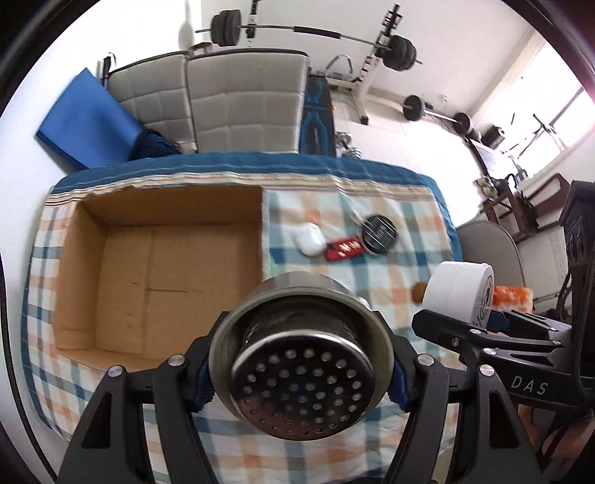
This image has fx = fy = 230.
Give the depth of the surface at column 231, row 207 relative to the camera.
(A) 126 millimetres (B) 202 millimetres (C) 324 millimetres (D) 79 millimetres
C
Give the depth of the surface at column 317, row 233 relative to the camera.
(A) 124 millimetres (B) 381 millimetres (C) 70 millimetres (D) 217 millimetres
B
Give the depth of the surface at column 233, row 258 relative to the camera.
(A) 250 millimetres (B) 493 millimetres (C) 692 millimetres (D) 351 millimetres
D
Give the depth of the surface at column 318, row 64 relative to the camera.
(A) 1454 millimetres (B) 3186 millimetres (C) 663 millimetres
A
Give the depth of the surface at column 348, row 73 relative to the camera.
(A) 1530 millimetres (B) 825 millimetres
A
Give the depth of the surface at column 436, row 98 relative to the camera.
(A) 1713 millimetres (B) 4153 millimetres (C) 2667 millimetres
A
